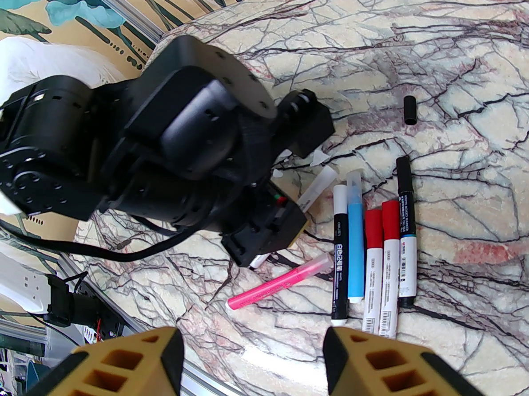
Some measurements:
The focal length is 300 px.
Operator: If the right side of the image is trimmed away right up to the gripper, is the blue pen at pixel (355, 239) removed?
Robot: yes
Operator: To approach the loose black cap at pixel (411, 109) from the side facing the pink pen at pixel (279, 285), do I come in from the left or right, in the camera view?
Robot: left
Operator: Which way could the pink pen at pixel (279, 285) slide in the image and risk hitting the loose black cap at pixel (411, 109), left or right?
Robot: right
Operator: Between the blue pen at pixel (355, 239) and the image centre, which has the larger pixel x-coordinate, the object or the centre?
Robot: the object
